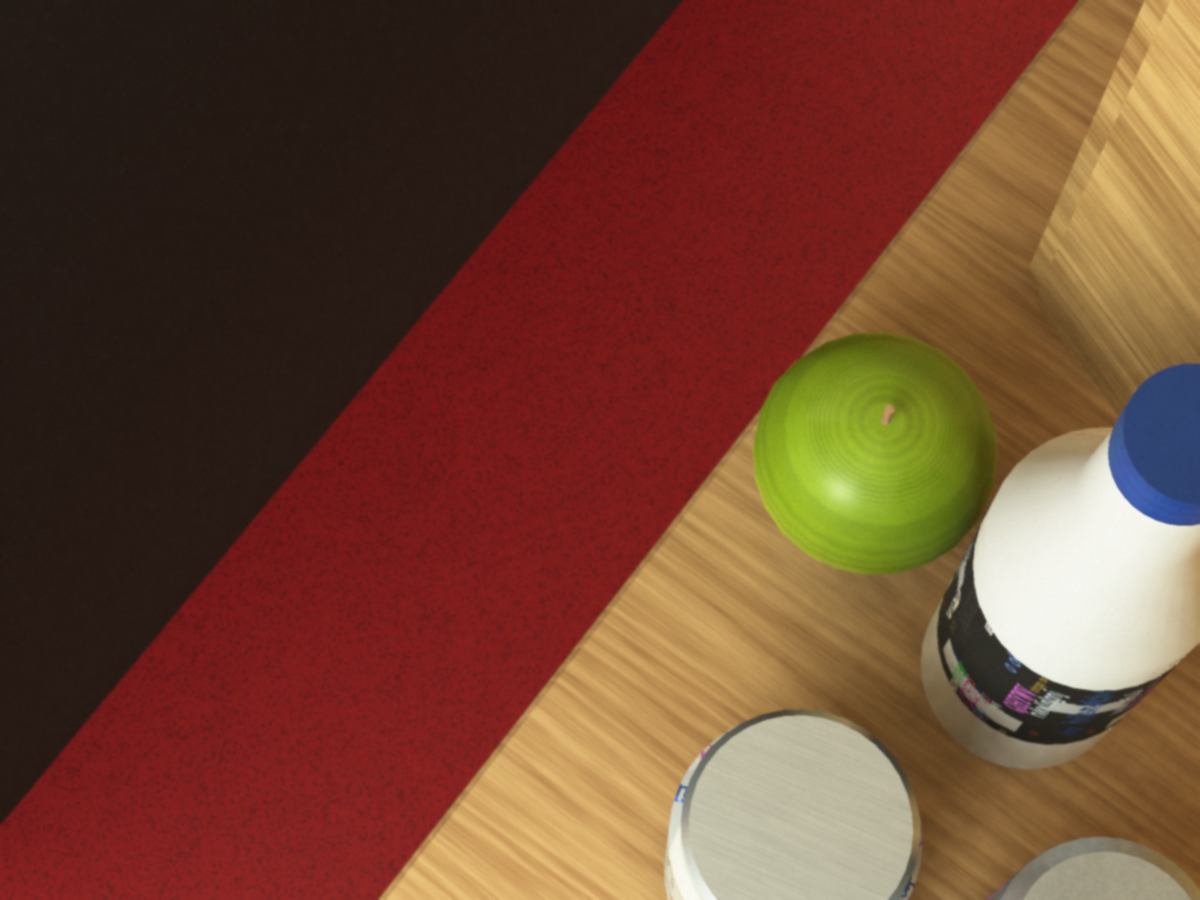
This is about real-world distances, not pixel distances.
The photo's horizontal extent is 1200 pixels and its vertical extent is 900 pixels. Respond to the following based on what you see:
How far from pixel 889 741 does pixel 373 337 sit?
3.124 feet

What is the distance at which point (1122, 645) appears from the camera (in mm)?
589

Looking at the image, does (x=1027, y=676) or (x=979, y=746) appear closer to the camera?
(x=1027, y=676)

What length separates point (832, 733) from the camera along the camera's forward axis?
2.096 feet

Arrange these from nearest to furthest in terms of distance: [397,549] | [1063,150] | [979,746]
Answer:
[979,746], [1063,150], [397,549]

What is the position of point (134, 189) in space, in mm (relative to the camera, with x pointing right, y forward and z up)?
(-215, 1181, 121)

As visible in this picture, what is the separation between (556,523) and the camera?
1666 mm

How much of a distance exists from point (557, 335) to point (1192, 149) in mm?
1104

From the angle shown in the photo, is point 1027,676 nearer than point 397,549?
Yes

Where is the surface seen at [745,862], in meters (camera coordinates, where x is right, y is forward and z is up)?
(0.036, 0.630, -0.102)

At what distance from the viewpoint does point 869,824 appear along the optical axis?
63.2 centimetres

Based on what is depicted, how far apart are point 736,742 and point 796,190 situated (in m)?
1.13

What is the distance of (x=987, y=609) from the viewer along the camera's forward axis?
621 mm

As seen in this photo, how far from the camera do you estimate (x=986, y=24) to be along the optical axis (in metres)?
1.77

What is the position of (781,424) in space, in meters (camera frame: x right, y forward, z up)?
(0.050, 0.706, 0.007)

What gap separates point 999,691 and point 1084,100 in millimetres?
221

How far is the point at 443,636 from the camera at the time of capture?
1645 millimetres

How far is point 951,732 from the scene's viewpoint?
2.397 ft

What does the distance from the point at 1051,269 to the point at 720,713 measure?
16.1 centimetres

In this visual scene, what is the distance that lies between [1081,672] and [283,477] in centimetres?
111.0

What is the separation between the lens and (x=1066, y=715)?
2.140ft

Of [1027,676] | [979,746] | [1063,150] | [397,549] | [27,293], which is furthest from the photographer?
[397,549]
